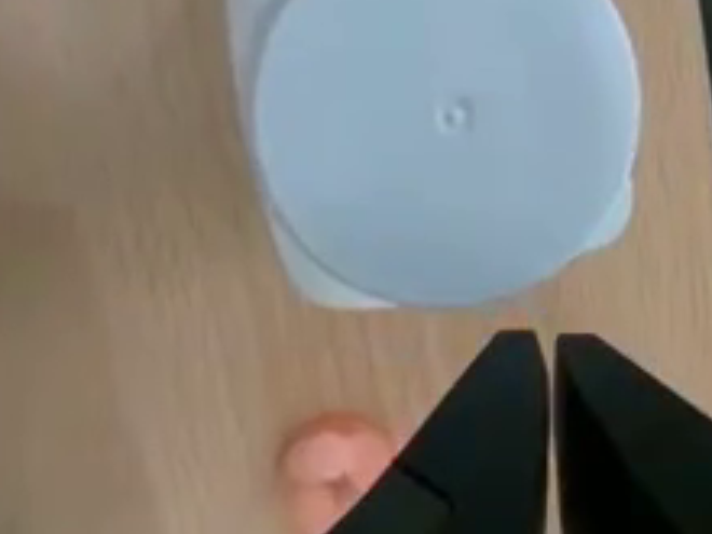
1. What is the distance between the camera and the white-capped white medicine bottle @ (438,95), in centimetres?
10 centimetres or so.
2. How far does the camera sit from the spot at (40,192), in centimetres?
Approximately 18 centimetres.
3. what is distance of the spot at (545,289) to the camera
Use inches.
About 8 inches.
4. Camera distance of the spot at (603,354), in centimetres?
Maybe 10 centimetres.
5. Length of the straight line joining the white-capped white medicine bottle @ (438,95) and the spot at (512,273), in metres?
Somewhere around 0.02 metres.
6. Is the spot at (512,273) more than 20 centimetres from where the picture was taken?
nope
